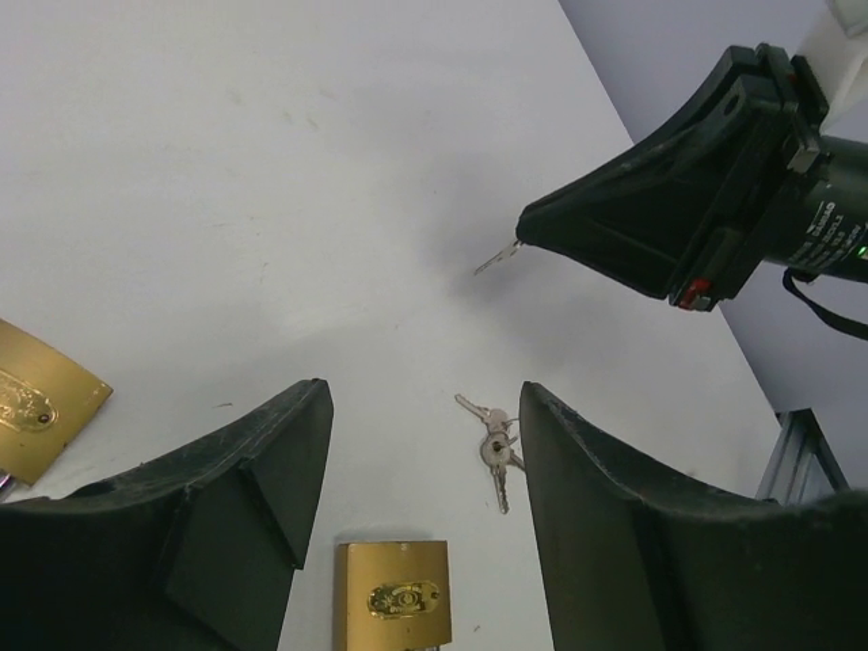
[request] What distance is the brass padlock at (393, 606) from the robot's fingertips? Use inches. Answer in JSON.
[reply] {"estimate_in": 5.2}
